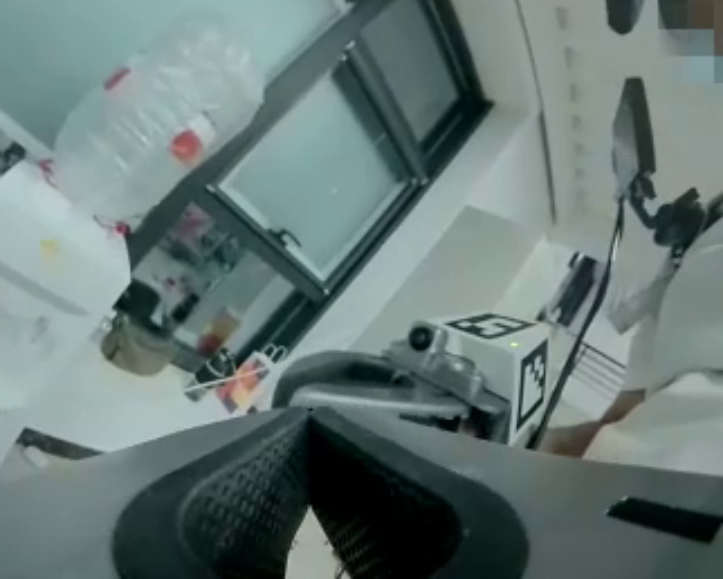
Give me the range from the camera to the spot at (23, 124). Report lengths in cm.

62.4 centimeters.

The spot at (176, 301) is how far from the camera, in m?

Approximately 1.313 meters.

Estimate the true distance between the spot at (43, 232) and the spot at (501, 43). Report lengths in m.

Roughly 1.890 meters in a straight line.

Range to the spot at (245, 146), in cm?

106.3 centimeters.

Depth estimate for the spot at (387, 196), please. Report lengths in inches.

That's 67.6 inches.

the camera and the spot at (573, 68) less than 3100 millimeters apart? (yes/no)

yes

